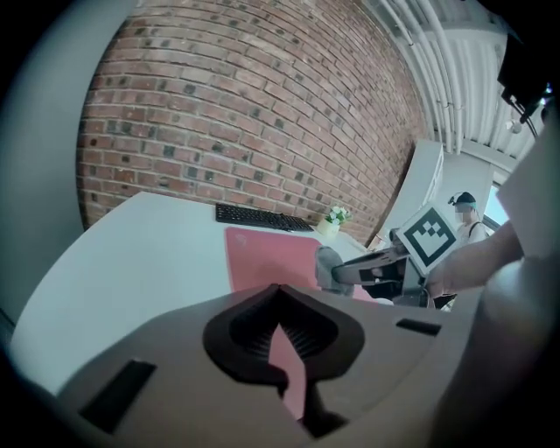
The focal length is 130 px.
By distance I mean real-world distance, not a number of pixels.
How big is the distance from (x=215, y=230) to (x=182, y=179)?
0.268m

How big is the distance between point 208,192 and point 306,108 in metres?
0.552

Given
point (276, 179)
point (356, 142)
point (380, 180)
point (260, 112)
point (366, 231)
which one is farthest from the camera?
point (366, 231)

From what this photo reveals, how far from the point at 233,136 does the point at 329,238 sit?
0.649 metres

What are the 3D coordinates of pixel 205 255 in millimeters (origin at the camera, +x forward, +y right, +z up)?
(260, -157, -73)

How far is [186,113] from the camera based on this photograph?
0.323 meters

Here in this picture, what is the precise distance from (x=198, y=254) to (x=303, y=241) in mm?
377

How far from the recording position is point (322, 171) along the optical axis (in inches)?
25.68

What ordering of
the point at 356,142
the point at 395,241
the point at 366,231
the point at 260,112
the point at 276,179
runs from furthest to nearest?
the point at 366,231 → the point at 356,142 → the point at 276,179 → the point at 260,112 → the point at 395,241

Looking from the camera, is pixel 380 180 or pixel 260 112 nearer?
pixel 260 112

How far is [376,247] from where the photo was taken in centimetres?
60.4

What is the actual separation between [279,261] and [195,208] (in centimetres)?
34.4

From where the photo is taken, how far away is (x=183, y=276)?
0.193 m

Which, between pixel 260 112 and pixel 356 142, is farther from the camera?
pixel 356 142

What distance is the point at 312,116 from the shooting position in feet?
1.618

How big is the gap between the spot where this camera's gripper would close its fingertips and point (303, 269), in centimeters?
25.4

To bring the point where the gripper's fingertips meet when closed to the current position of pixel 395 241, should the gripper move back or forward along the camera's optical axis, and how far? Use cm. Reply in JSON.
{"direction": "forward", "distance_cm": 5.5}

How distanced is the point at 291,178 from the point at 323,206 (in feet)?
0.953

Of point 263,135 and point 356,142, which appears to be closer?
point 263,135

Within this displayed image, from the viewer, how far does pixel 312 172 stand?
0.636 m

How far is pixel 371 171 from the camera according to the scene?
31.79 inches

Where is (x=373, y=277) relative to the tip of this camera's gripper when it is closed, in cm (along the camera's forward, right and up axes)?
(5.0, 13.2, -2.9)

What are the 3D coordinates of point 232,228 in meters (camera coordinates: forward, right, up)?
(0.401, -0.143, -0.023)

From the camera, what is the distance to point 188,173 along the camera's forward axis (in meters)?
0.426

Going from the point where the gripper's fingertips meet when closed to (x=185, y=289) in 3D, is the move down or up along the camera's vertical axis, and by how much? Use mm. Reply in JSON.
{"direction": "down", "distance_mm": 56}

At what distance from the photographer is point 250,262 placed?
297 millimetres

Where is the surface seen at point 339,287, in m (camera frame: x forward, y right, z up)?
(0.206, 0.110, -0.117)
